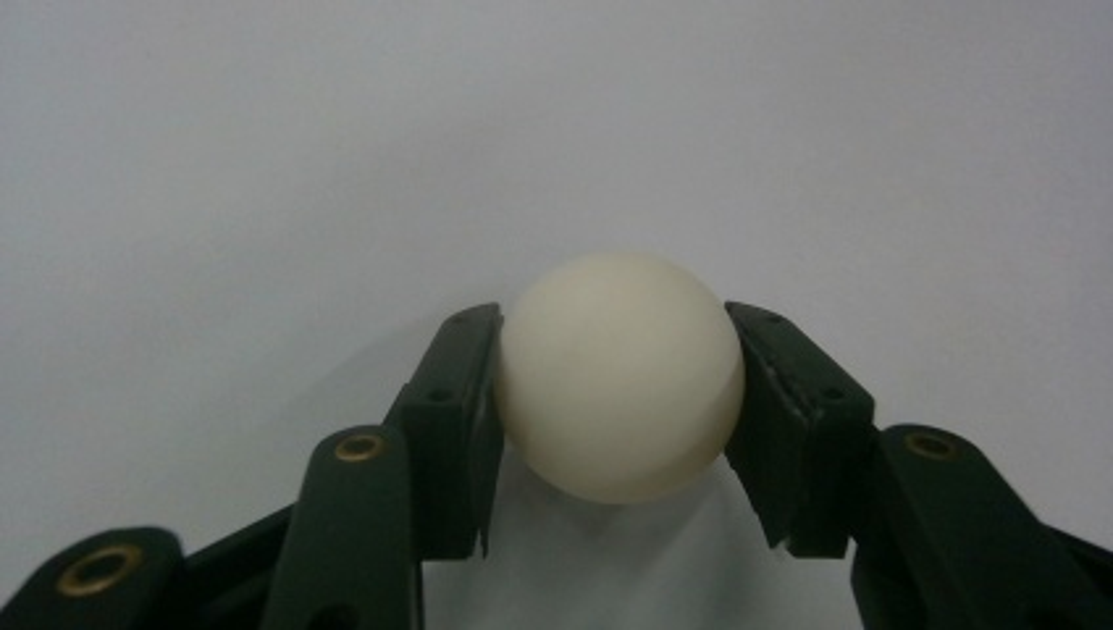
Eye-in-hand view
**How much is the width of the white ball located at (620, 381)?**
3.4 cm

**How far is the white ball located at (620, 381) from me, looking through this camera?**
7.0 cm

